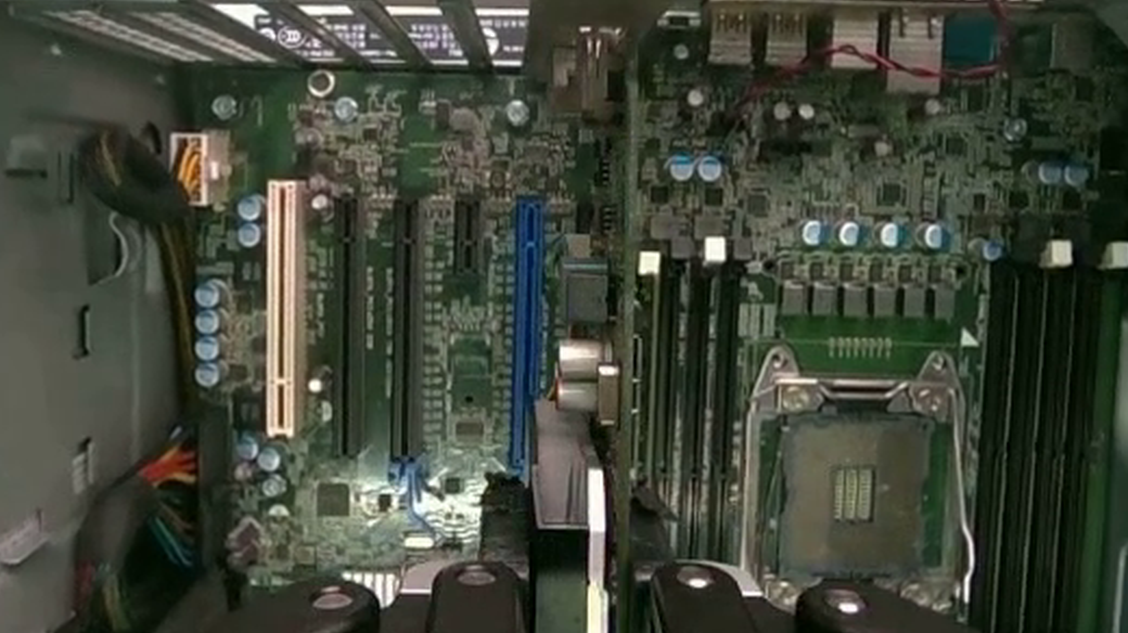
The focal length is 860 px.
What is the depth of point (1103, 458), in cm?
29.8
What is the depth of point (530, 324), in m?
0.289
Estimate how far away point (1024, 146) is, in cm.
29.2
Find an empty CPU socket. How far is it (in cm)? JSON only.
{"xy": [855, 473], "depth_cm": 29.8}
